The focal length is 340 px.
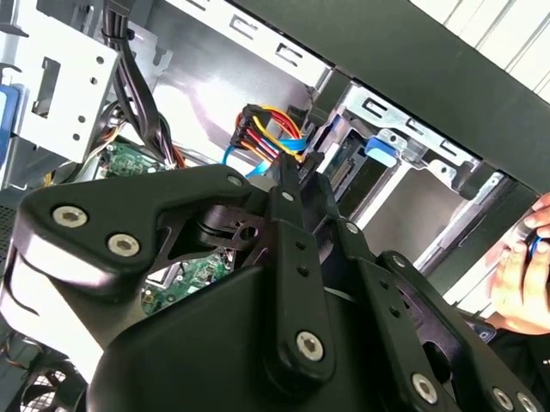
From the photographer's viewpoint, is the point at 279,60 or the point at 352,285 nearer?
the point at 352,285

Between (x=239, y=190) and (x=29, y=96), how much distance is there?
12.5 centimetres

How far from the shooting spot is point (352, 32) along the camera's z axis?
140mm

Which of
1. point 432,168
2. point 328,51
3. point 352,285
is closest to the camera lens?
point 352,285

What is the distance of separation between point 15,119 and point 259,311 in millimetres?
163

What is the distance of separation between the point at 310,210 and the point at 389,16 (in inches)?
3.39

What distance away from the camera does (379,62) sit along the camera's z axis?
0.146 m

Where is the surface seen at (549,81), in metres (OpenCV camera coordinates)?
(0.267, -0.119, 0.326)

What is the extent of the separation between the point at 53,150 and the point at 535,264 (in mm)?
458

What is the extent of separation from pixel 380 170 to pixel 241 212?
0.359 feet

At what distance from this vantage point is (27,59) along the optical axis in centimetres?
15.1

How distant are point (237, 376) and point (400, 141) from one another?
15.1 cm

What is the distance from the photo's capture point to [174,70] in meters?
0.307

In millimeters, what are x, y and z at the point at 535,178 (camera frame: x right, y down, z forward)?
(134, -13, 172)

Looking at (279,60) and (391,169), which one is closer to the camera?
(279,60)

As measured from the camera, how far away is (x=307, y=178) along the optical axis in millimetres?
164

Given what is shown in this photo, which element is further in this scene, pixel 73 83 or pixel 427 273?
pixel 427 273

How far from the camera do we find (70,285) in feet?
0.215

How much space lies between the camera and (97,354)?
0.061 m

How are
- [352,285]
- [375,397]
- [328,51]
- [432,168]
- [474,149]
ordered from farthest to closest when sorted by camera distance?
[432,168] → [474,149] → [328,51] → [352,285] → [375,397]

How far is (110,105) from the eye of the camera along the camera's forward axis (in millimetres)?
237

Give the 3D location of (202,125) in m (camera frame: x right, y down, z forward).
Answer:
(-0.070, -0.076, 0.330)

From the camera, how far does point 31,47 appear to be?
0.149m
